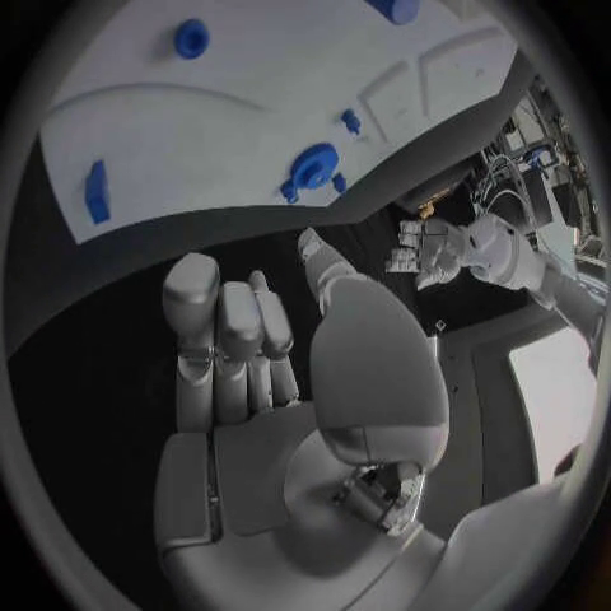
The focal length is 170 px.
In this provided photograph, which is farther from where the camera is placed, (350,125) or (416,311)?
(416,311)

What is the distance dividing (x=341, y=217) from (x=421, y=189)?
107.8 centimetres

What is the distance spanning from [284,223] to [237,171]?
203 mm

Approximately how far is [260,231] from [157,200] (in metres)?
0.218

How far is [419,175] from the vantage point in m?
0.381

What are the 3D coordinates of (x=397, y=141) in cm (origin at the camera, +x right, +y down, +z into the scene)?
(14.4, -19.5, 18.4)

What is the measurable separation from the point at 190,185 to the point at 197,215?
55 mm

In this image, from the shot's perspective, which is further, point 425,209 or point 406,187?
point 425,209

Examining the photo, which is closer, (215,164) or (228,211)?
(215,164)

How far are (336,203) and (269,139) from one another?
0.278m

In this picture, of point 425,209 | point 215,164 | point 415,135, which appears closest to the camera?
point 215,164

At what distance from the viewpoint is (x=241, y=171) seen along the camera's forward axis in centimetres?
13.9

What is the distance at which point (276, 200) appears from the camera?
0.225 m

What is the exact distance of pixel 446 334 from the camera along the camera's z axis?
2.235 m

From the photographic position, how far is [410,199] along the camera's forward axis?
1.073 meters

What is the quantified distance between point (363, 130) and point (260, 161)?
122mm

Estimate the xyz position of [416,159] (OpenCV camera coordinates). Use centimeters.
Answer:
(26.2, -26.3, 27.7)

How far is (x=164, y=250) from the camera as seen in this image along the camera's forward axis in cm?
17.9

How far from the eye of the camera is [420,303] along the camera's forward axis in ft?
8.070

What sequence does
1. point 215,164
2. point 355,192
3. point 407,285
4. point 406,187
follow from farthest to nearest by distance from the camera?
point 407,285 > point 406,187 > point 355,192 > point 215,164

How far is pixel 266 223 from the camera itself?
29.3 cm

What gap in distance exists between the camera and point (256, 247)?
668 millimetres

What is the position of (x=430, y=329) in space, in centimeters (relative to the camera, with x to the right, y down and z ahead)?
(226.1, 32.5, 244.3)
